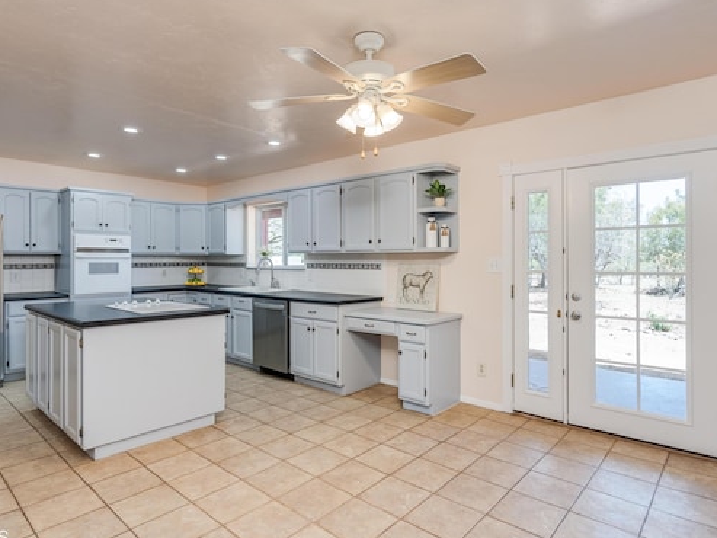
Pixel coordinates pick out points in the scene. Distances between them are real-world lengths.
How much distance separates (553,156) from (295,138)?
2273 mm

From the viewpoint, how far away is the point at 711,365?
2.80m

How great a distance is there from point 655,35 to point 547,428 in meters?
2.67

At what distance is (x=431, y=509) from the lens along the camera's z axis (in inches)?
91.8

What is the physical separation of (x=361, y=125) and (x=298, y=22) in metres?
0.57

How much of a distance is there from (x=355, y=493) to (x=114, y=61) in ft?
9.15

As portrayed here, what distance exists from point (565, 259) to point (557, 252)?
3.1 inches

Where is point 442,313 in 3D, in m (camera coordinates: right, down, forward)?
(0.78, 0.40, 4.08)

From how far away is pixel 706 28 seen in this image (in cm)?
214

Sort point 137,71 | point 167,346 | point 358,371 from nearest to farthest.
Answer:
point 137,71, point 167,346, point 358,371

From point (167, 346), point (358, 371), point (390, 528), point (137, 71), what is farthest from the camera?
point (358, 371)

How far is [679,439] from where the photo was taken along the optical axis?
9.60 feet

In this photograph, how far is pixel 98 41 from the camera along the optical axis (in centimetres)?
233

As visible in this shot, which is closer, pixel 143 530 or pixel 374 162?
pixel 143 530

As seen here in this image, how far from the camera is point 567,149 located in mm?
3321

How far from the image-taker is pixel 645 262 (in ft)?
9.98

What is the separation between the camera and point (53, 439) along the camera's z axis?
10.7 ft

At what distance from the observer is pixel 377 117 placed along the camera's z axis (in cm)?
215

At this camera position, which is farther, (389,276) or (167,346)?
(389,276)

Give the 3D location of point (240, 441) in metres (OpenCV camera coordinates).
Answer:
(-0.82, 1.21, 3.21)

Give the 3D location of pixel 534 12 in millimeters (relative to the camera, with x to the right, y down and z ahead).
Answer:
(817, -1190, 2013)

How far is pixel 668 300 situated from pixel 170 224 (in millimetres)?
5858

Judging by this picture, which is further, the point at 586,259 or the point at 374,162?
the point at 374,162
